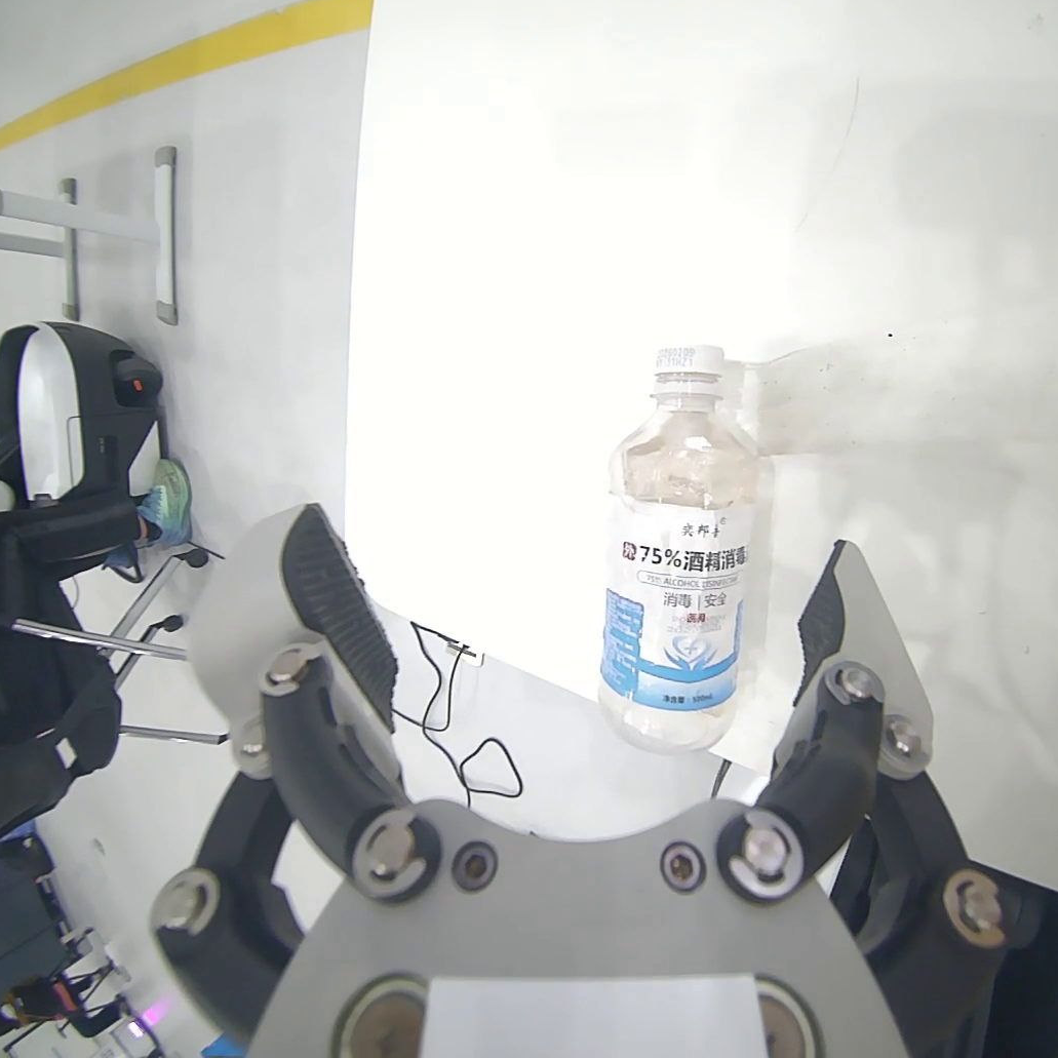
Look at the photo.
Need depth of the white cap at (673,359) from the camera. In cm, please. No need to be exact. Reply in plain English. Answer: From the viewpoint of this photo, the white cap at (673,359) is 20 cm away.
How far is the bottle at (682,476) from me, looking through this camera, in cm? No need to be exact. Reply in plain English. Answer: Measured from the camera, the bottle at (682,476) is 20 cm away.
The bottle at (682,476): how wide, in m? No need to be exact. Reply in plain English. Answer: To grasp the bottle at (682,476), the gripper must open about 0.06 m.
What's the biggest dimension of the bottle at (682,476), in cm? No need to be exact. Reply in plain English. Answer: A ruler laid along the bottle at (682,476) would read about 17 cm.
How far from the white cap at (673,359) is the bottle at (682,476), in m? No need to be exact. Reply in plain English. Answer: distance from the bottle at (682,476) to the white cap at (673,359) is roughly 0.05 m
